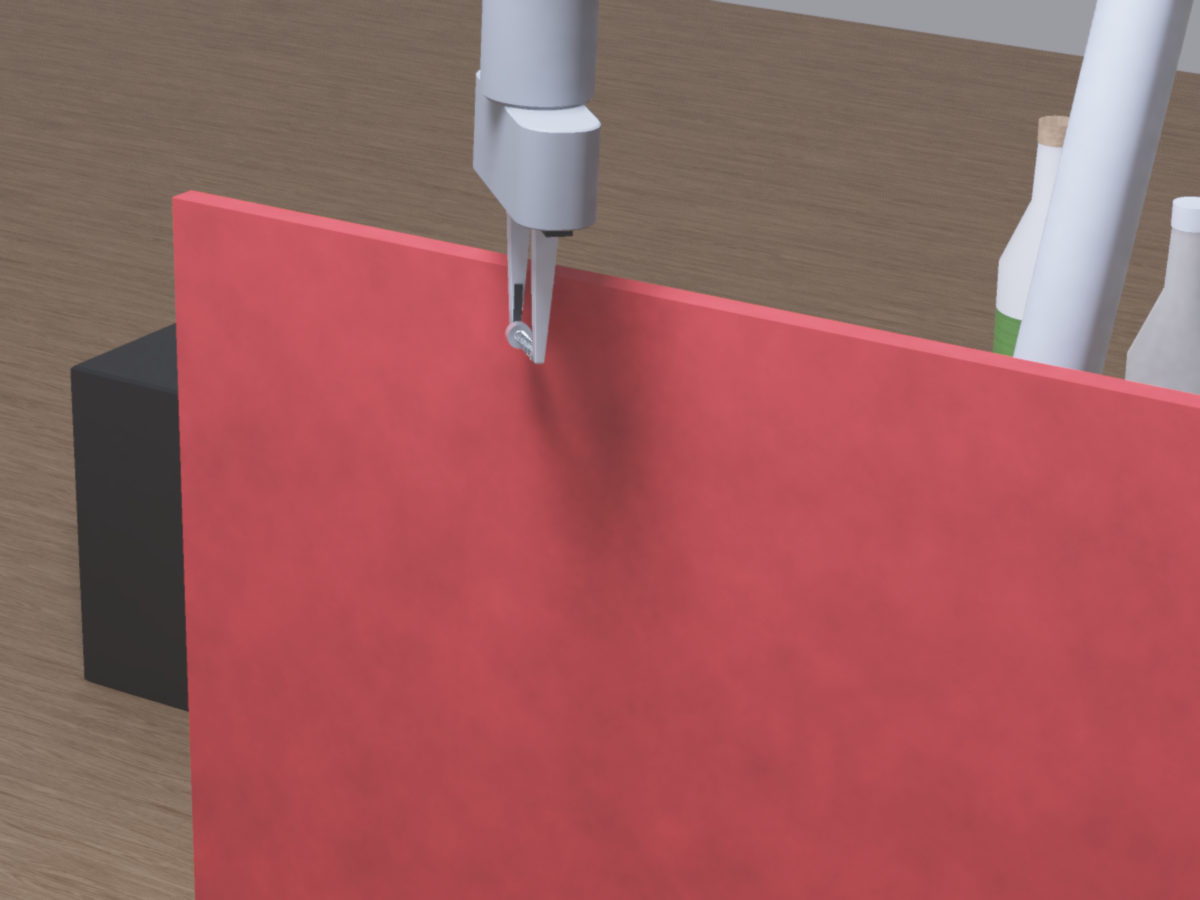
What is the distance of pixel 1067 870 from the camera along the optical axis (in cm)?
182.7

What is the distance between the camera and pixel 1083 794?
180.5 cm

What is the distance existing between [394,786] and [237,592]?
6.67 inches

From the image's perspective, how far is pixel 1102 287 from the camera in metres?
1.92

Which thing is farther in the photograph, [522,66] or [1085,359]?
[1085,359]

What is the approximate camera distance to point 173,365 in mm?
3793

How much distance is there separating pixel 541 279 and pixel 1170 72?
40.5cm

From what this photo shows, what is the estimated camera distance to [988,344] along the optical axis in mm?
5228

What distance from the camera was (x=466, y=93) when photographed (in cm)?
672.3

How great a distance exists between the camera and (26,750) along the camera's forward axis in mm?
3756

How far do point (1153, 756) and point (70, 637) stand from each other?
2.50 metres

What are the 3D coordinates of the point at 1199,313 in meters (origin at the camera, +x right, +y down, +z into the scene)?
(0.422, -0.096, 2.192)

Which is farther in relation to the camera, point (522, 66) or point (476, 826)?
point (476, 826)

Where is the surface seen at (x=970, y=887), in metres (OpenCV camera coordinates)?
(0.222, 0.262, 1.866)

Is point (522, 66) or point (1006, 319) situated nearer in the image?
point (522, 66)

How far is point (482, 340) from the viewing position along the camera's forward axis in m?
1.94

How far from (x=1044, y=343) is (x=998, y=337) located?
507mm

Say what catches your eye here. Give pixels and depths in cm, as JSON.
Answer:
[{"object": "bolt", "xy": [520, 337], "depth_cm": 187.5}]
